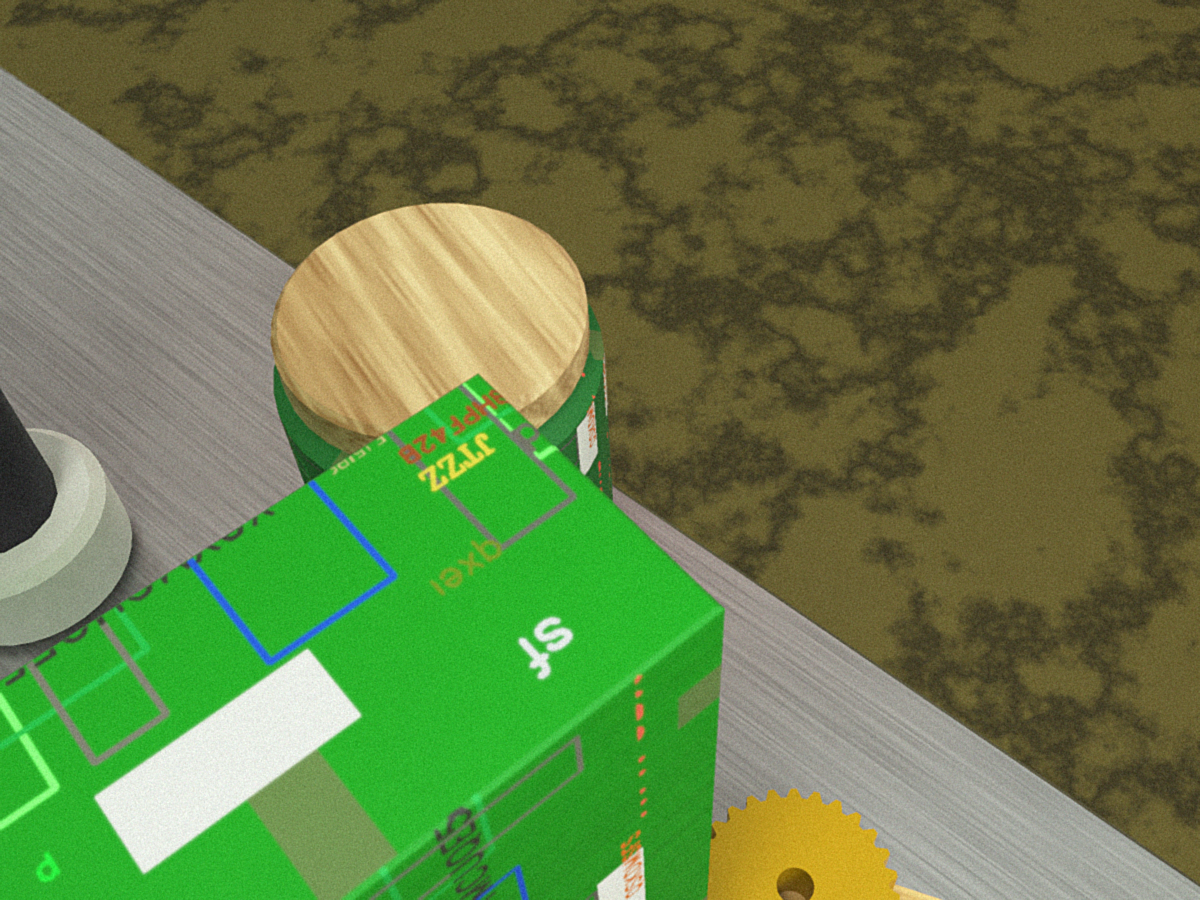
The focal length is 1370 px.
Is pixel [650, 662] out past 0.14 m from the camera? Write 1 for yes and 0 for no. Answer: 1
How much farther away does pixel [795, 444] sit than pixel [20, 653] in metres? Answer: Approx. 0.943 m.
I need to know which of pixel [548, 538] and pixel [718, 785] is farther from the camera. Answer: Pixel [718, 785].
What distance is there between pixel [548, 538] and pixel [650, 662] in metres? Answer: Approx. 0.026 m.
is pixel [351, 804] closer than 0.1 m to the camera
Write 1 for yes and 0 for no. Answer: 0
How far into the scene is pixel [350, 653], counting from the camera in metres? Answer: Approx. 0.196 m.
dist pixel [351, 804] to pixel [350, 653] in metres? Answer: Approx. 0.023 m.
